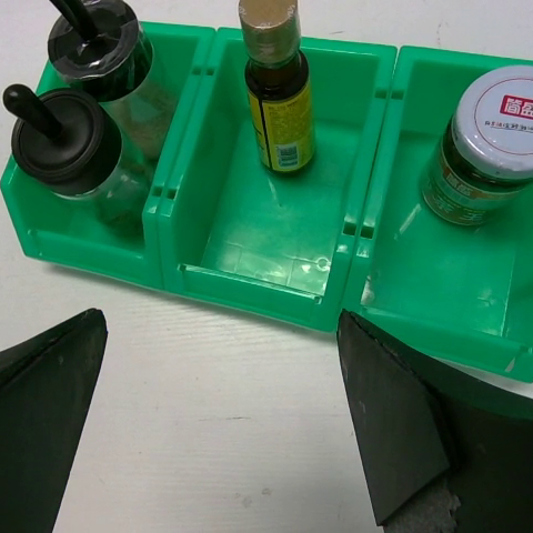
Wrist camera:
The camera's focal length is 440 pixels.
> How far left or right of the fingertips is the jar at (519, 121)? Reply in plain English.
Laterally, the jar at (519, 121) lies away from the gripper tips by 15.1 cm right.
> You're trying to reach the dark yellow-capped bottle at (277, 67). Move left or right? Reply in plain English.
To bring the tool in line with the dark yellow-capped bottle at (277, 67), nudge it right.
> how much further forward from the jaw tips to the jar at (519, 121)
Reply in plain English.
Only counting the approach direction, the jar at (519, 121) is forward of the fingertip plane by 12.1 cm.
